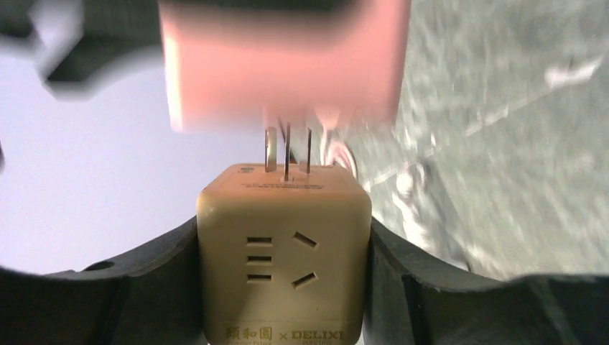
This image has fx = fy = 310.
Looking at this photo, is the tan cube at column 284, row 251 or point column 262, row 25 farther from where the picture was taken?
Answer: the tan cube at column 284, row 251
Now determine: point column 294, row 296 or point column 538, row 248, which is farther from the camera?
Answer: point column 538, row 248
Looking at this photo, would you say point column 15, row 140 is nearer to the camera than point column 557, row 302? (yes/no)
Answer: no
How far off is point column 498, row 34 from whoever took this picture?
Answer: 23.6 cm
depth from camera for point column 72, row 54
Answer: 13.1 cm
The tan cube at column 284, row 251 from point column 498, row 34, distance?
Answer: 24.8 cm
Compute the norm of the vector from point column 538, row 248 to point column 72, row 54.
Answer: 33.2 cm
